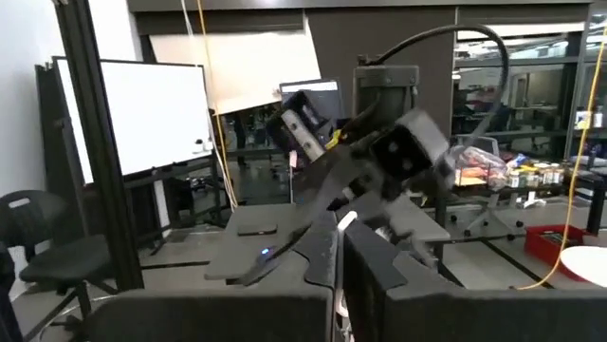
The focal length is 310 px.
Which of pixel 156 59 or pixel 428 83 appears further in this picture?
pixel 428 83

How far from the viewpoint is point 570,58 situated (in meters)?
3.65

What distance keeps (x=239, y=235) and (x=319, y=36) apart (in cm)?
273.6

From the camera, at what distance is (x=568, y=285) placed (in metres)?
2.27

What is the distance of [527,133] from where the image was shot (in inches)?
144.39

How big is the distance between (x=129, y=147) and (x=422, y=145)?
9.143ft

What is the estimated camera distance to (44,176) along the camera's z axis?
7.897 ft

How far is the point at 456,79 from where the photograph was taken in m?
3.73

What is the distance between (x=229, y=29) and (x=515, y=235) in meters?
3.62

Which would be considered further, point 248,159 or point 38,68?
point 248,159

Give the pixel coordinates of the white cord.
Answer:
(346,221)

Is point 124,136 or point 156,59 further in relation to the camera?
point 156,59

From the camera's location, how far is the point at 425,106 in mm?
3512

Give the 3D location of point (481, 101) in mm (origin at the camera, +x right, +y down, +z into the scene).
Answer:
(2148, -881, 3793)

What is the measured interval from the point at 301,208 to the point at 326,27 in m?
3.45

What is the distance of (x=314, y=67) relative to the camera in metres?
3.36

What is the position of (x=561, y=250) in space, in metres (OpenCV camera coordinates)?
(2.023, 0.631, 2.432)

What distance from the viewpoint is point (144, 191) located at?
281.7 cm
